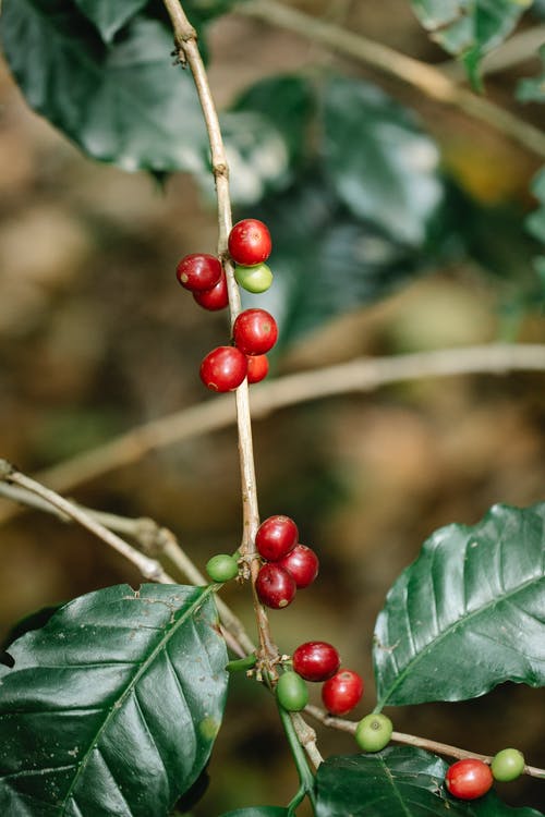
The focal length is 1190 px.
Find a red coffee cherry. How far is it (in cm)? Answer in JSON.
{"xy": [469, 779], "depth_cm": 35.7}
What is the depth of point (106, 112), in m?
0.463
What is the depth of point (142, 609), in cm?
37.1
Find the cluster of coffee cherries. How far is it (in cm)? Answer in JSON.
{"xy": [216, 297], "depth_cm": 38.2}
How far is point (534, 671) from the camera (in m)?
0.375
